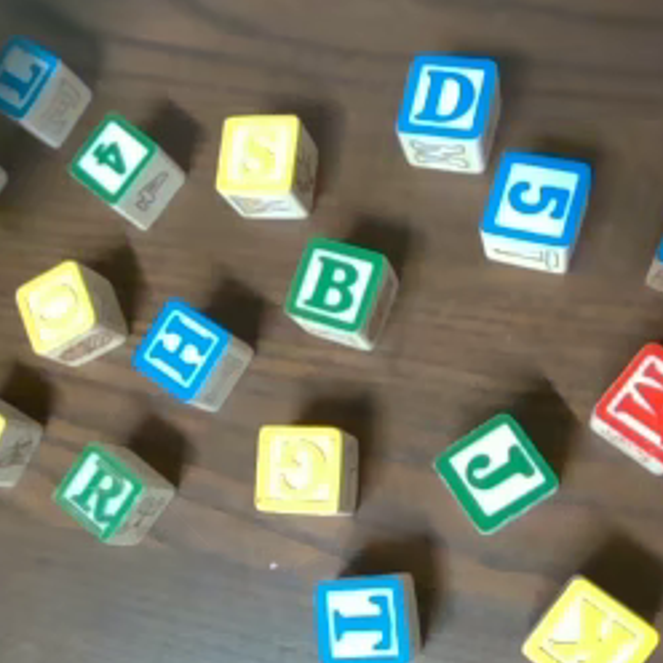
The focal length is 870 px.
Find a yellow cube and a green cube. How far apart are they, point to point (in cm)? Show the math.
Yellow cube: at (589, 645), depth ~ 26.7 cm
Green cube: at (501, 479), depth ~ 28.2 cm
Offset in the image plane ~ 5.5 cm
Depth offset = 28.2 - 26.7 = 1.5 cm
Total distance = sqrt(offset in the image plane**2 + depth offset**2) = sqrt(5.5**2 + 1.5**2) = 5.7 cm
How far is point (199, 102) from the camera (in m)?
0.371
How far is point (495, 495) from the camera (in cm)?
28.2
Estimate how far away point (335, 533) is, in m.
0.328
